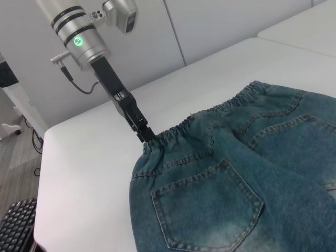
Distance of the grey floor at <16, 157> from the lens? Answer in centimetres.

240

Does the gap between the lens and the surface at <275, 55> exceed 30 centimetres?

Yep

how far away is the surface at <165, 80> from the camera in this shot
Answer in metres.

0.83

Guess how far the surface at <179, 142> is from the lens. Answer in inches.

21

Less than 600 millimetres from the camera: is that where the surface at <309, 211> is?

Yep

